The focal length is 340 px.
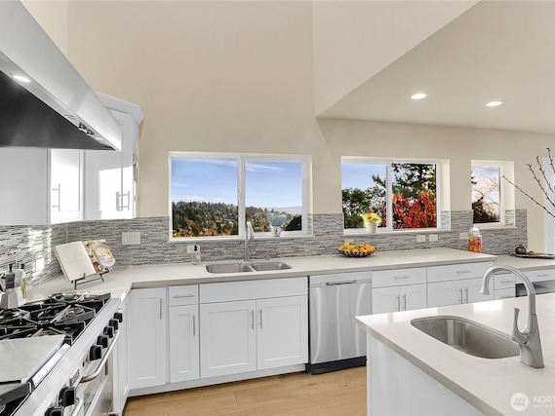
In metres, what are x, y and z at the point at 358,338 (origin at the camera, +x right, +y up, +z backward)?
(0.69, -1.12, -2.86)

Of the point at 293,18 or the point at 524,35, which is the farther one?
the point at 293,18

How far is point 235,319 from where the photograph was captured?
8.51ft

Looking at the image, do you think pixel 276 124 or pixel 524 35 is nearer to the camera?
pixel 524 35

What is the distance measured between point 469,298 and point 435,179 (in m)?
1.53

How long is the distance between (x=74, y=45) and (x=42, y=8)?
1.78ft

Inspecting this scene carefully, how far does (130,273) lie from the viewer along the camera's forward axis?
274cm

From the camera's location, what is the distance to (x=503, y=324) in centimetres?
144

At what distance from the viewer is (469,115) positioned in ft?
11.2

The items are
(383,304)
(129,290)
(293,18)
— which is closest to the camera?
(129,290)

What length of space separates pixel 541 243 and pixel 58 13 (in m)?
5.83

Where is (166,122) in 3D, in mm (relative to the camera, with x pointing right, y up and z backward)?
(-1022, 792, -3149)

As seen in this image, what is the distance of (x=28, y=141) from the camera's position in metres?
1.59

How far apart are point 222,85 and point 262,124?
53cm

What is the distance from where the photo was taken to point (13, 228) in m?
2.06

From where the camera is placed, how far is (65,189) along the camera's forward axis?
1963 millimetres

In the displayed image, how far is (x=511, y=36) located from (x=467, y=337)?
1568mm

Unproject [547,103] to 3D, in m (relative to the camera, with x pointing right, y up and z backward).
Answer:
(2.44, 0.94, -2.97)

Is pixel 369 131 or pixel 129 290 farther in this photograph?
pixel 369 131

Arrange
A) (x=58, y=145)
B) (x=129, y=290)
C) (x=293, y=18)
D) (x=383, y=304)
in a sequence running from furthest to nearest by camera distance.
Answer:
1. (x=293, y=18)
2. (x=383, y=304)
3. (x=129, y=290)
4. (x=58, y=145)

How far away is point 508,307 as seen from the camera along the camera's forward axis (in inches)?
67.3

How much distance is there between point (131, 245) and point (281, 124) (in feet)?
6.00

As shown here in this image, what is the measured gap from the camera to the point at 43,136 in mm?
1522
